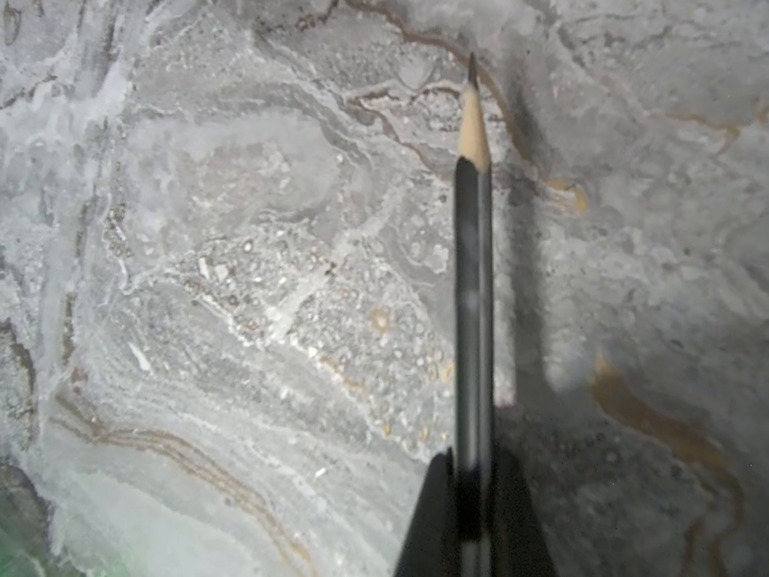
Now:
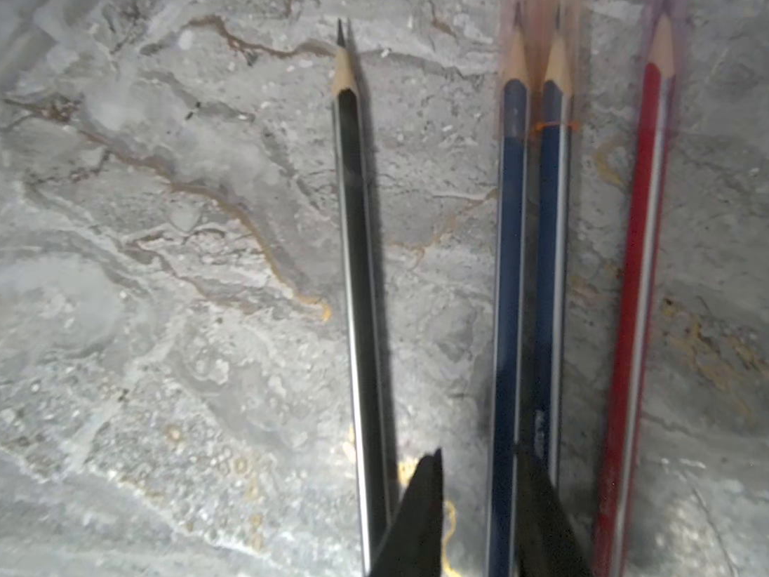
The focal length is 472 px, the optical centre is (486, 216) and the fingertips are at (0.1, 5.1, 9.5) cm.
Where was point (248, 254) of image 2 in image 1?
[485, 121]
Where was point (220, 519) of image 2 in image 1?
[422, 429]
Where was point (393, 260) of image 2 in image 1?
[688, 141]
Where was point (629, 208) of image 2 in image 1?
out of view
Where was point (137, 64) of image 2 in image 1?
out of view
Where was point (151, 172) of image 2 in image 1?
[382, 19]
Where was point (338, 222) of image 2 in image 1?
[610, 85]
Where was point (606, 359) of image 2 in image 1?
out of view
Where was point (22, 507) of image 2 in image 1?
[227, 366]
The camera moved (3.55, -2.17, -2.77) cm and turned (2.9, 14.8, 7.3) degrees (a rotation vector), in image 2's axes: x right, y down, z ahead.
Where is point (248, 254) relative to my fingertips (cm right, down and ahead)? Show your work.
Match in image 1: (485, 121)
Lens distortion: small, but non-square pixels can throw off triangulation
Depth by eye ≈ 12.6 cm
Right of the camera = (x - centre x) * depth / focal length = (248 - 486) * 12.6 / 472 = -6.4 cm
Down from the camera = (y - centre y) * depth / focal length = (254 - 216) * 12.6 / 472 = 1.0 cm
Offset = (right, down, depth) - fingertips = (-6.4, 1.0, 12.6) - (0.1, 5.1, 9.5) = (-6.5, -4.1, 3.1) cm
Between the fingers? no
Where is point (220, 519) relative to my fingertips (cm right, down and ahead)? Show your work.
Match in image 1: (422, 429)
Lens distortion: small
With the camera's turn undone = (422, 429) rotated by (-2.9, -14.8, -7.3) degrees = (320, 489)
Disparity in x = 320 - 220 = 100 px
Pixels from centre = 320 - 486 = -166 px
Depth = (focal length * move right - pixels from centre * move ahead) / disparity = (472 * 3.55 - (-166) * (-2.77)) / 100 = (1675.6 - 459.82) / 100 = 1215.78 / 100 = 12.2 cm
Right of the camera ≈ -6.9 cm
Down from the camera ≈ 7.3 cm
Offset = (right, down, depth) - fingertips = (-6.9, 7.3, 12.2) - (0.1, 5.1, 9.5) = (-7.0, 2.2, 2.7) cm
Between the fingers? no
